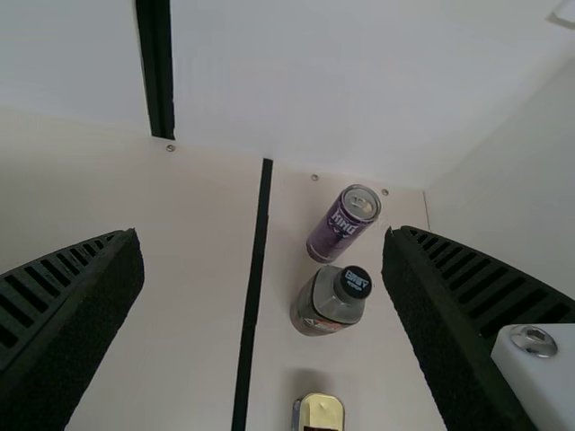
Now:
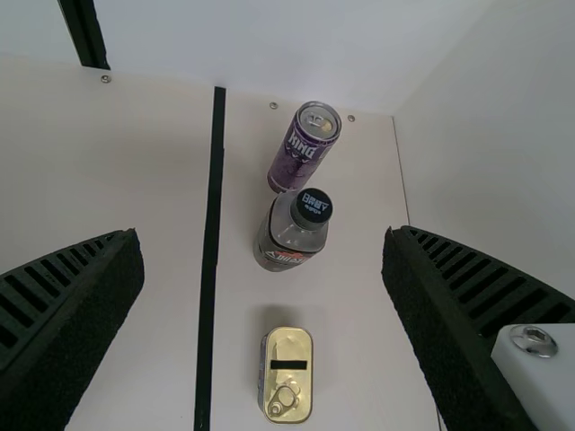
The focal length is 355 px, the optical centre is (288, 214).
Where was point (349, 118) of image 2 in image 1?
[383, 192]
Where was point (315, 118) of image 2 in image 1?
[358, 199]
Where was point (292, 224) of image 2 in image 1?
[333, 296]
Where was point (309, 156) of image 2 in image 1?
[350, 232]
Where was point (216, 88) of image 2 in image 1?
[265, 160]
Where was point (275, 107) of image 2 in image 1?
[316, 179]
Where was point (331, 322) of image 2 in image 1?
[361, 391]
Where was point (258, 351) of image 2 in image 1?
[290, 414]
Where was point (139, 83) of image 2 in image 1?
[198, 153]
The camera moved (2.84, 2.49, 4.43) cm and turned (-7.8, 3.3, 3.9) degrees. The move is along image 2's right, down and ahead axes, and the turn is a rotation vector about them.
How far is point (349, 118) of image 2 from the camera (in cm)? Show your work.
In image 1: (383, 192)
Lens distortion: small
Corrected for the turn = (383, 192) rotated by (7.8, -3.3, -3.9) degrees = (360, 138)
Parallax in y = 138 - 118 = 20 px
Pixels from centre = 138 - 214 = -76 px
Depth = (focal length · move down - pixels from centre · move ahead) / parallax = (355 · 2.49 - (-76) · 4.43) / 20 = (883.95 - (-336.68)) / 20 = 1220.63 / 20 = 61.0 cm
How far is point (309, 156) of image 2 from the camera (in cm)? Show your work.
In image 1: (350, 232)
Lens distortion: small
Corrected for the turn = (350, 232) rotated by (7.8, -3.3, -3.9) degrees = (329, 180)
Parallax in y = 180 - 156 = 24 px
Pixels from centre = 180 - 214 = -34 px
Depth = (focal length · move down - pixels from centre · move ahead) / parallax = (355 · 2.49 - (-34) · 4.43) / 24 = (883.95 - (-150.62)) / 24 = 1034.57 / 24 = 43.1 cm
